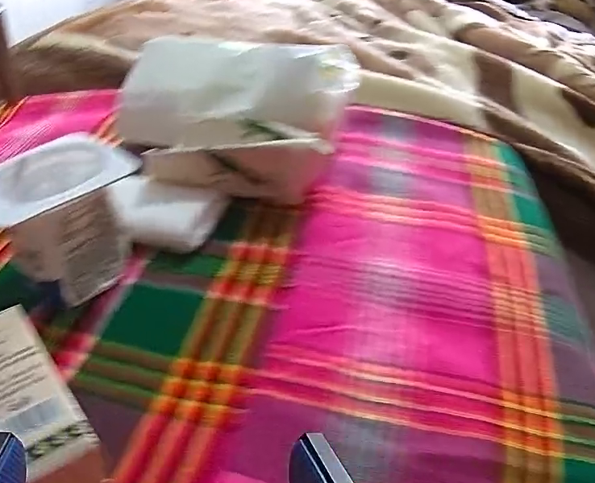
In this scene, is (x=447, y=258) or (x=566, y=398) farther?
(x=447, y=258)

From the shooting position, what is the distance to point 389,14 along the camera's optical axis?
1.046 meters

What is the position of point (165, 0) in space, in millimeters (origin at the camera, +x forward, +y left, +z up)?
(875, 223, 482)

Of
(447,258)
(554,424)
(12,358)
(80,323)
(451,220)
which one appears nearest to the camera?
(12,358)

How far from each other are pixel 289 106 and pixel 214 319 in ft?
0.475

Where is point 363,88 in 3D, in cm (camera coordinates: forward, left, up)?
(55.0, -8.2, 17.3)

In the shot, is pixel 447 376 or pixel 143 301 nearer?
pixel 447 376

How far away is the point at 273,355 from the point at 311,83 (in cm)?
17.0

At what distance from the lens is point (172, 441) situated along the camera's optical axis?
0.507 feet

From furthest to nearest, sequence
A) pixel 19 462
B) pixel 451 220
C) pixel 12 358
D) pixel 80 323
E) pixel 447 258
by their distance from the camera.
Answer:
1. pixel 451 220
2. pixel 447 258
3. pixel 80 323
4. pixel 12 358
5. pixel 19 462

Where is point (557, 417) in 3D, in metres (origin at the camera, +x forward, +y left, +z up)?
(0.173, -0.110, -0.063)

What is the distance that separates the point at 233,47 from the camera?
1.026ft

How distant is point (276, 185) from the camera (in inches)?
10.10

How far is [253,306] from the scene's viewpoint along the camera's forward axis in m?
0.209

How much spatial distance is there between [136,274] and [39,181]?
6.4cm

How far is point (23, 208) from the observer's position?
16.2 centimetres

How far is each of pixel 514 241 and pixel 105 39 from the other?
0.619 metres

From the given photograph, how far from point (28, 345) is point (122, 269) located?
7.8 cm

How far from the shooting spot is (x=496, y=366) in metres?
0.191

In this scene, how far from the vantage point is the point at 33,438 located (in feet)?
0.387

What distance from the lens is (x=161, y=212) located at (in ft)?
0.763

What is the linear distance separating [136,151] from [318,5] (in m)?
0.833

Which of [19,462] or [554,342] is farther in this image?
[554,342]
